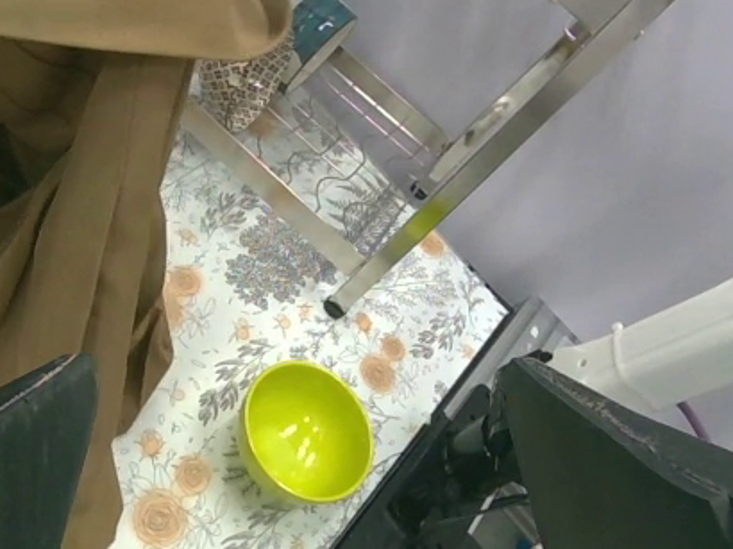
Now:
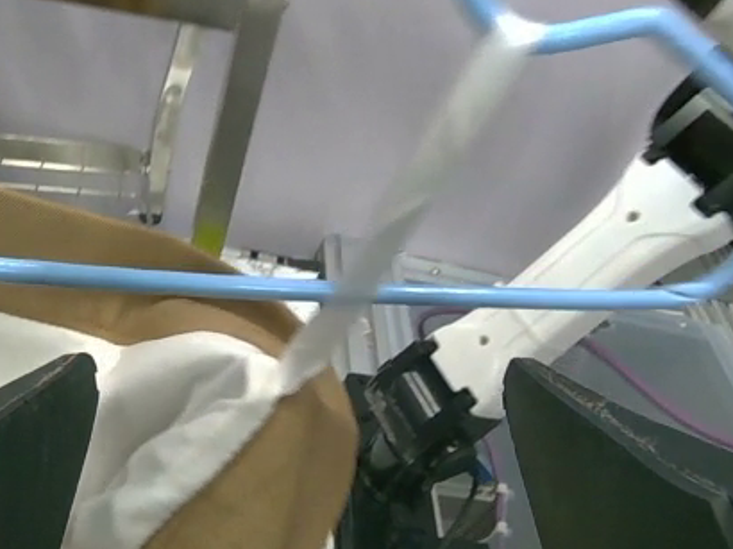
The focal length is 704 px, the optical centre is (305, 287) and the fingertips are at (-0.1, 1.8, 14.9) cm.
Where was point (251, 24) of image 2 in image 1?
[600, 41]
